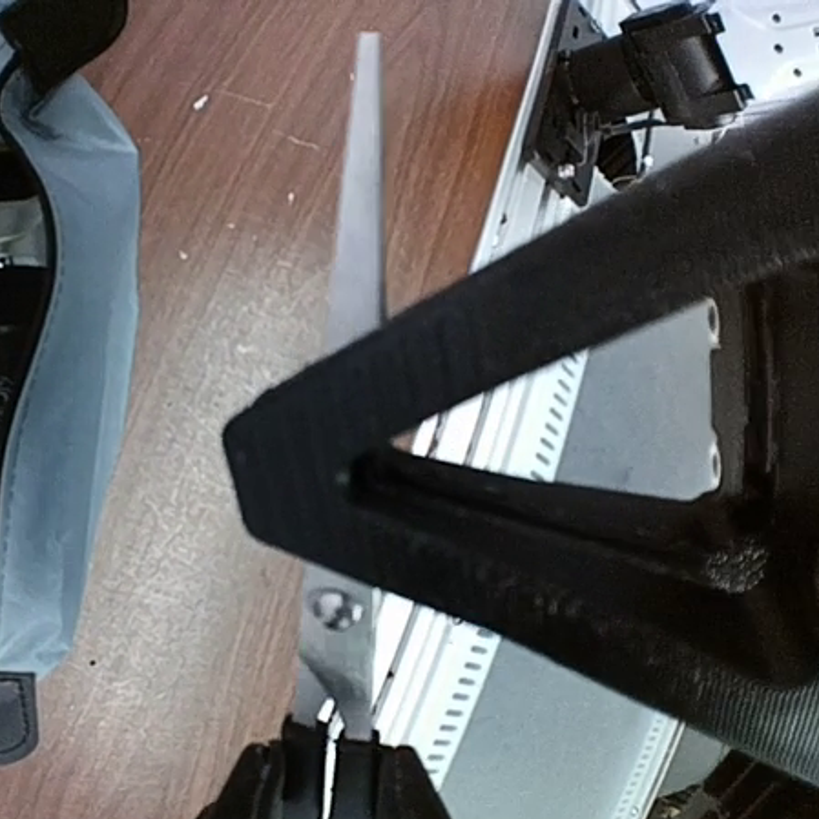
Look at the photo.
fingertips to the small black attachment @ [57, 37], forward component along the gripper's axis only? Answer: 105 millimetres.
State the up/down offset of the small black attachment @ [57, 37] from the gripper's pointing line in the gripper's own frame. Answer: Up by 138 millimetres.
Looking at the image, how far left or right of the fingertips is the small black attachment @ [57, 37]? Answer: Left by 76 millimetres.
